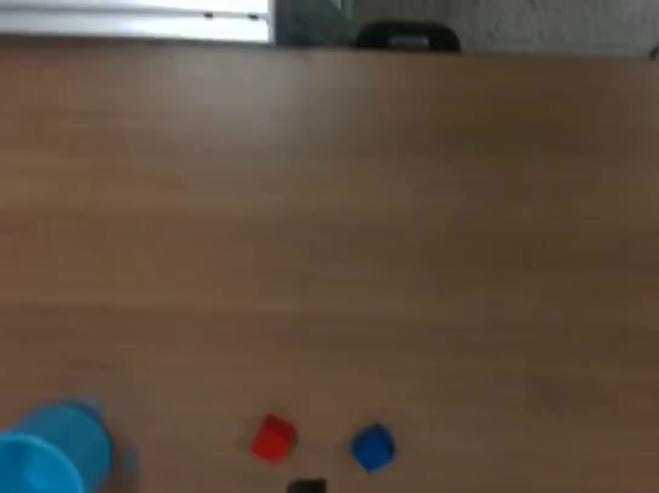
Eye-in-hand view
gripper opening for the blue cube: 3.2 cm
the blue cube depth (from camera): 58.8 cm
